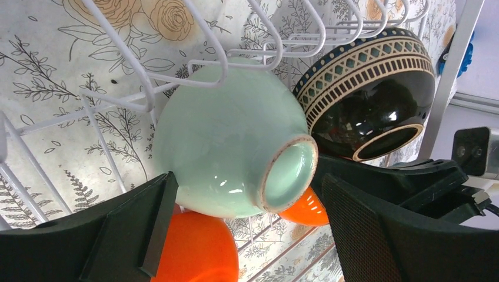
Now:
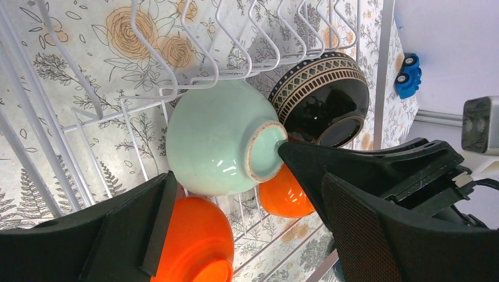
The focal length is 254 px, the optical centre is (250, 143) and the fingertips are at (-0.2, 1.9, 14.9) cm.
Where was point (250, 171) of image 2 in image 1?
[263, 202]
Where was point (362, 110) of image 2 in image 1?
[423, 115]
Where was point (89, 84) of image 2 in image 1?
[37, 66]
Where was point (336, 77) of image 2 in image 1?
[397, 68]
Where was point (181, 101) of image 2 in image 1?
[177, 92]
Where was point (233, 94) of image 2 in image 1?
[250, 90]
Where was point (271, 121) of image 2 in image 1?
[300, 135]
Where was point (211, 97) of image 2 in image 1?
[217, 91]
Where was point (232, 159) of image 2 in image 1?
[240, 182]
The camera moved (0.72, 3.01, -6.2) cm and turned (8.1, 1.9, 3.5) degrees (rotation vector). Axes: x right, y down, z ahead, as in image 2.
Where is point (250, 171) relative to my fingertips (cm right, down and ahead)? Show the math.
In image 1: (263, 202)
Lens distortion: small
Without the rotation = (263, 202) rotated by (-8.1, -1.9, -3.5) degrees = (260, 241)
Shift in y = 241 - 171 = 70 px
Pixels from centre = 241 - 143 = 98 px
Depth = (focal length · move down - pixels from centre · move ahead) / shift = (254 · 3.01 - 98 · (-6.2)) / 70 = (764.54 - (-607.6)) / 70 = 1372.14 / 70 = 19.6 cm
Right of the camera = (x - centre x) · depth / focal length = (250 - 250) · 19.6 / 254 = 0.0 cm
Down from the camera = (y - centre y) · depth / focal length = (171 - 143) · 19.6 / 254 = 2.2 cm
Offset = (right, down, depth) - fingertips = (0.0, 2.2, 19.6) - (-0.2, 1.9, 14.9) = (0.2, 0.3, 4.7) cm
If I closed now, would that point be between the fingertips? no
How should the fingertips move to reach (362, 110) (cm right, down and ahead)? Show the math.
In image 1: (423, 115)
Lens distortion: small
Without the rotation = (423, 115) rotated by (-8.1, -1.9, -3.5) degrees = (409, 141)
Shift in x = 409 - 362 = 47 px
Pixels from centre = 409 - 250 = 159 px
Depth = (focal length · move right - pixels from centre · move ahead) / shift = (254 · 0.72 - 159 · (-6.2)) / 47 = (182.88 - (-985.8)) / 47 = 1168.68 / 47 = 24.9 cm
Right of the camera = (x - centre x) · depth / focal length = (362 - 250) · 24.9 / 254 = 11.0 cm
Down from the camera = (y - centre y) · depth / focal length = (110 - 143) · 24.9 / 254 = -3.2 cm
Offset = (right, down, depth) - fingertips = (11.0, -3.2, 24.9) - (-0.2, 1.9, 14.9) = (11.2, -5.1, 10.0) cm
If I closed now, would that point be between the fingertips? no
